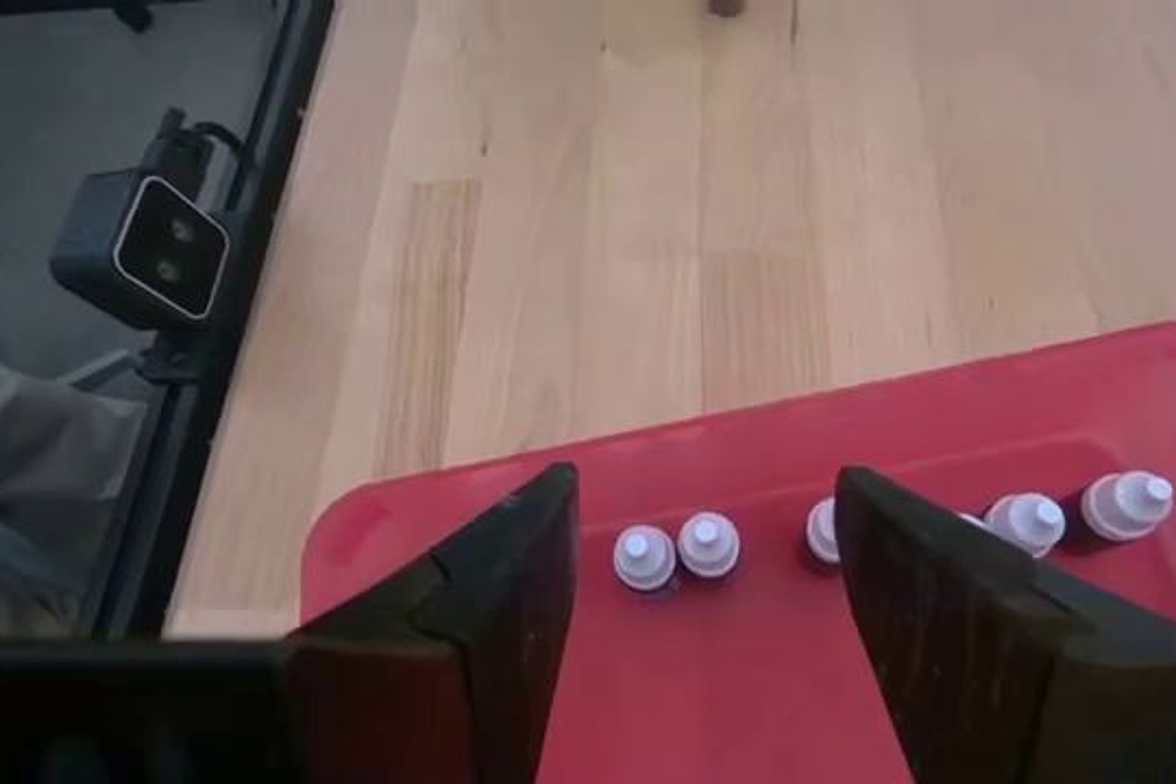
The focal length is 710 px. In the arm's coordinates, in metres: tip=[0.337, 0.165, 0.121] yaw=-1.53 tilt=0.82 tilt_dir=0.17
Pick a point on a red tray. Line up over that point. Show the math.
Red tray: pixel (715, 687)
Spot straight below the gripper: (737, 624)
Error right in the image ≈ -0.008 m
Error up in the image ≈ -0.019 m
Image right, in the arm's axes = (cos(yaw), sin(yaw)) = (cos(-1.53), sin(-1.53)) = (0.041, -0.999)
Image up, in the arm's axes = (-sin(yaw), cos(yaw)) = (0.999, 0.041)
Move = error right × image right + error up × image up = -0.008 × (0.041, -0.999) + (-0.019) × (0.999, 0.041) = (-0.019, 0.007) m
New position = tip + move = (0.337, 0.165) + (-0.019, 0.007) = (0.318, 0.172) m
Length of the move = √((-0.019)² + 0.007²) = 0.02025 m
Lined up before moving (within 0.02 m)? 0.02025 ≥ 0.02, so no
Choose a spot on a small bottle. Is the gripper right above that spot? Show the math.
Small bottle: pixel (1124, 501)
Spot straight below the gripper: (737, 624)
Error right in the image ≈ 0.106 m
Error up in the image ≈ 0.024 m
Image right, in the arm's axes = (cos(yaw), sin(yaw)) = (cos(-1.53), sin(-1.53)) = (0.041, -0.999)
Image up, in the arm's axes = (-sin(yaw), cos(yaw)) = (0.999, 0.041)
Move = error right × image right + error up × image up = 0.106 × (0.041, -0.999) + 0.024 × (0.999, 0.041) = (0.028, -0.105) m
New position = tip + move = (0.337, 0.165) + (0.028, -0.105) = (0.365, 0.060) m
Length of the move = √(0.028² + (-0.105)²) = 0.109 m
Lined up (within 0.02 m)? 0.109 ≥ 0.02, so no
